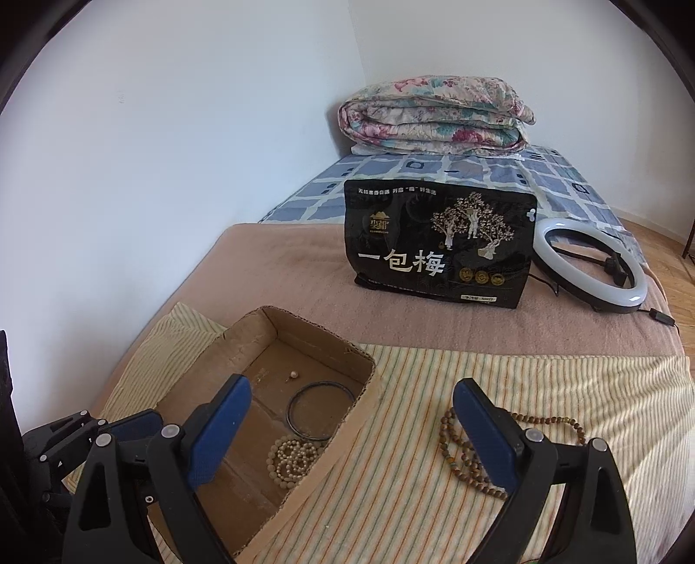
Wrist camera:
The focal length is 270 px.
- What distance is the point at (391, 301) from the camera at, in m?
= 0.355
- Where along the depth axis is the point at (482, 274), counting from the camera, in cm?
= 28.5
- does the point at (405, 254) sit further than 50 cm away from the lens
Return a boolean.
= False
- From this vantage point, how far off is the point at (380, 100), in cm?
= 76.2
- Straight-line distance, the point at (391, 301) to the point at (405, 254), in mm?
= 67
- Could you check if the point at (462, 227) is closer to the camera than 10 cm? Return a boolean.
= False
